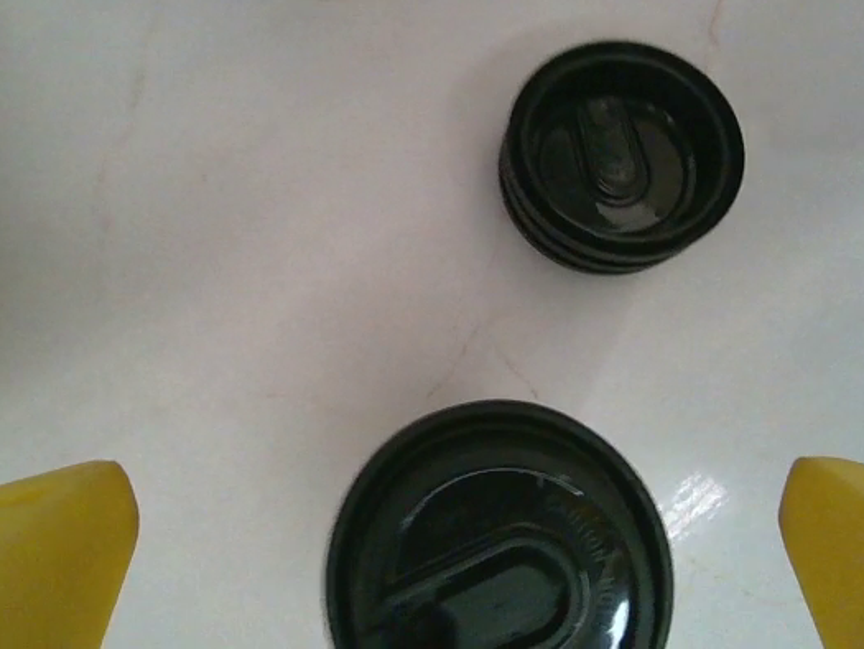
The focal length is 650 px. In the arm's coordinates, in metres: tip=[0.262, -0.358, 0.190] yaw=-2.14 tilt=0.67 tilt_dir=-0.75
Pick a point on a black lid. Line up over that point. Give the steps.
Black lid: pixel (497, 529)
Going straight down, the gripper lands at: (417, 451)
Gap right in the picture ≈ 0.019 m
Gap up in the picture ≈ -0.019 m
Picture right, in the arm's axes = (cos(yaw), sin(yaw)) = (cos(-2.14), sin(-2.14)) = (-0.539, -0.842)
Picture up, in the arm's axes = (-sin(yaw), cos(yaw)) = (0.842, -0.539)
Move = gap right × picture right + gap up × picture up = 0.019 × (-0.539, -0.842) + (-0.019) × (0.842, -0.539) = (-0.026, -0.006) m
Goal = tip + move = (0.262, -0.358) + (-0.026, -0.006) = (0.236, -0.364) m
Length of the move = √((-0.026)² + (-0.006)²) = 0.027 m
Already lined up (within 0.02 m)? 0.027 ≥ 0.02, so no
